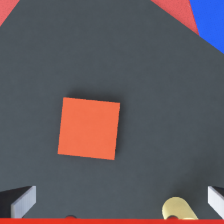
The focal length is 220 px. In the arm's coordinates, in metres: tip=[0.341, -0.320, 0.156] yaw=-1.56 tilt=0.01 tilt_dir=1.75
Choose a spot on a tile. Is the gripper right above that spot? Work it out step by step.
Tile: at (89, 128)
Spot straight below the gripper: (122, 150)
Gap right in the image ≈ -0.040 m
Gap up in the image ≈ 0.027 m
Image right, in the arm's axes = (cos(yaw), sin(yaw)) = (cos(-1.56), sin(-1.56)) = (0.011, -1.000)
Image up, in the arm's axes = (-sin(yaw), cos(yaw)) = (1.000, 0.011)
Move = gap right · image right + gap up · image up = -0.040 · (0.011, -1.000) + 0.027 · (1.000, 0.011) = (0.027, 0.040) m
Goal = tip + move = (0.341, -0.320) + (0.027, 0.040) = (0.368, -0.280) m
Distance to move = √(0.027² + 0.040²) = 0.048 m
Lined up (within 0.02 m)? 0.048 ≥ 0.02, so no
